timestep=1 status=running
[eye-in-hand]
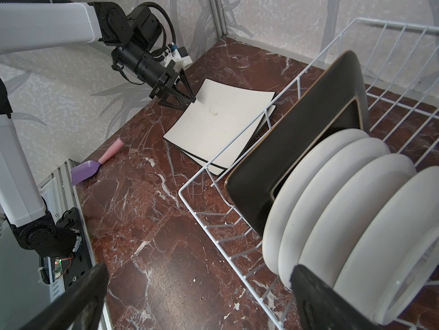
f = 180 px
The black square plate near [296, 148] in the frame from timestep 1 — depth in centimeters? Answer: 19.8cm
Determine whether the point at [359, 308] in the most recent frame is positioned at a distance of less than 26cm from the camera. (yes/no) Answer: yes
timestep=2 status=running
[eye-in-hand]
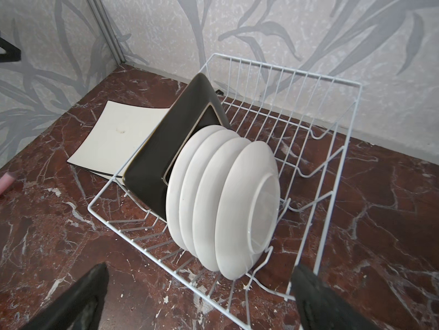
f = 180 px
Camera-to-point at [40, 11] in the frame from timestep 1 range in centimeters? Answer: 25.2cm
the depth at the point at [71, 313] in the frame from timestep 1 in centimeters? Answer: 6.1cm
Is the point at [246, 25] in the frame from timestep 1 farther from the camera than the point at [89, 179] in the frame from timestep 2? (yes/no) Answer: yes
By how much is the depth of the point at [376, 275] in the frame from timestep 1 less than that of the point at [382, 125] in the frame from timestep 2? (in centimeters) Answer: 31.5cm
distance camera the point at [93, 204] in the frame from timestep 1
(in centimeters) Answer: 48.6cm
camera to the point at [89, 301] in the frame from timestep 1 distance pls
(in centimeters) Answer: 7.2cm
